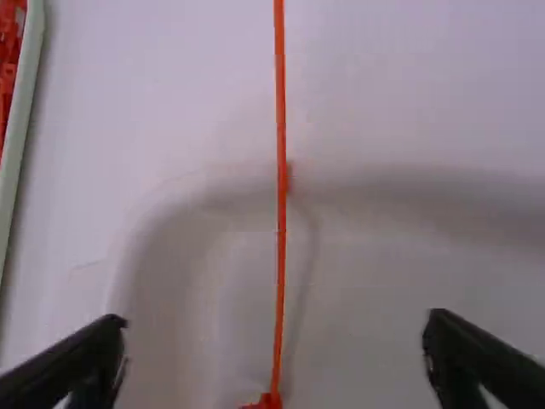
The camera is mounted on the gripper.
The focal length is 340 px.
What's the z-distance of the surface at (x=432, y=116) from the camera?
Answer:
13.6 centimeters
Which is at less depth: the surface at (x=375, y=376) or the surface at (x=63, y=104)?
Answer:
the surface at (x=375, y=376)
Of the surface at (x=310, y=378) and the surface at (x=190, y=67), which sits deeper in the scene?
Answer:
the surface at (x=190, y=67)
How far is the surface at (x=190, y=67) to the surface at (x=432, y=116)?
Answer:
12.0 centimeters
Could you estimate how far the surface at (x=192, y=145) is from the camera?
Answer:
16.9 centimeters
